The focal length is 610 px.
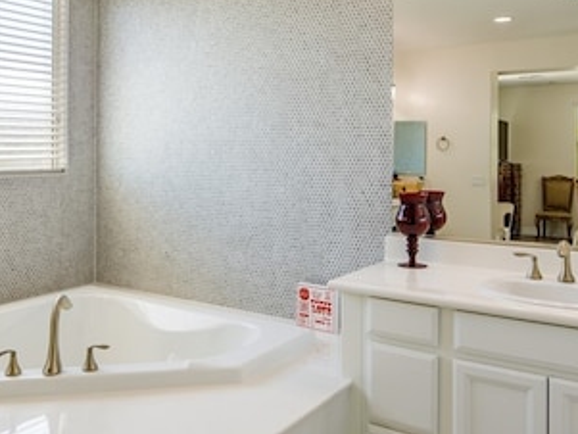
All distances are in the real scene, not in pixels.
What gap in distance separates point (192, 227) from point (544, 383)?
72.1 inches

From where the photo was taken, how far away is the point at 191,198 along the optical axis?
3118 mm

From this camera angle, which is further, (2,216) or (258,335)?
(2,216)

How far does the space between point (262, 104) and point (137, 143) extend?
0.83 metres

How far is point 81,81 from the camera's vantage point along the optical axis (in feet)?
10.9

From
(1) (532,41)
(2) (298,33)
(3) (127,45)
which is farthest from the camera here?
(3) (127,45)

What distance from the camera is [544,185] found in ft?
7.38

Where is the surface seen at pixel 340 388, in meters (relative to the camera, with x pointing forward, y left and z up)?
(2.12, -0.17, -0.57)

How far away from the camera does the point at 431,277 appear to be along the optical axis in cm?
224

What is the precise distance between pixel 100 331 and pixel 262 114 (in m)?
1.35

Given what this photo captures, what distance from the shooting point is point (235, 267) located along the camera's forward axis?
3.00m

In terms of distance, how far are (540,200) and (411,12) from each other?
88 centimetres

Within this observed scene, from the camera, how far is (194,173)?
3.09m

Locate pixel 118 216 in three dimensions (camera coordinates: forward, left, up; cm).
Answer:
(339, 96, 1)

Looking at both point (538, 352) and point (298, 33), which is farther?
point (298, 33)

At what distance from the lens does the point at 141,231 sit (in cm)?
330

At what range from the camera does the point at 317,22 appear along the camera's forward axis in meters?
2.66

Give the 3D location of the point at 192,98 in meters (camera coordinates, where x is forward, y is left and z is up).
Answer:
(3.05, 0.49, 0.60)

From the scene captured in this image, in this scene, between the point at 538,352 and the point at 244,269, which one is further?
the point at 244,269

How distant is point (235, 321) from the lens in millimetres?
2720

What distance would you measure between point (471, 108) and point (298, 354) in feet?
3.81

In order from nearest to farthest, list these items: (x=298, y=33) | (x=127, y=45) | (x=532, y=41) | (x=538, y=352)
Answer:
(x=538, y=352) < (x=532, y=41) < (x=298, y=33) < (x=127, y=45)

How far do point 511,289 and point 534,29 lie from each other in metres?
0.94
